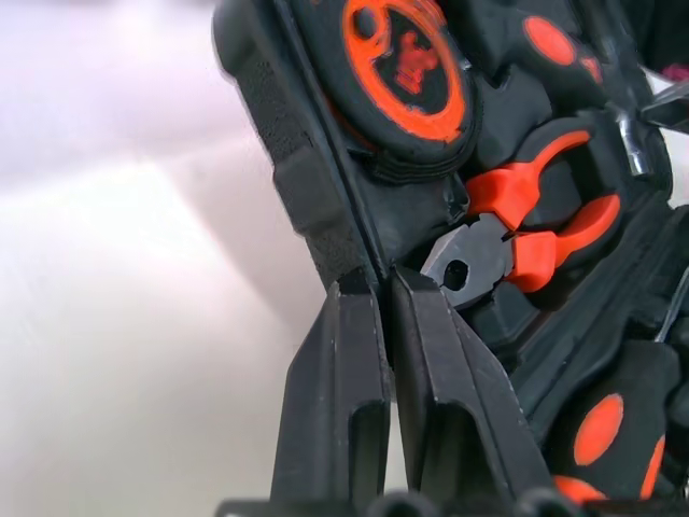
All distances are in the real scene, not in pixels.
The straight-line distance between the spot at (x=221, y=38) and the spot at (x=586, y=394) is 12.1 centimetres.
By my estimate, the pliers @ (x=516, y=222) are 10.9 centimetres from the camera.
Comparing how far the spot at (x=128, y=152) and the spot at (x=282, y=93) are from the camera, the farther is the spot at (x=128, y=152).
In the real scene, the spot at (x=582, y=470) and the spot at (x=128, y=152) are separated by 22.3 centimetres, point to point.
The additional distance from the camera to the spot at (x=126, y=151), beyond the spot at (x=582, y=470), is 11.3 centimetres.
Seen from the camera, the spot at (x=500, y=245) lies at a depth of 10.6 centimetres.
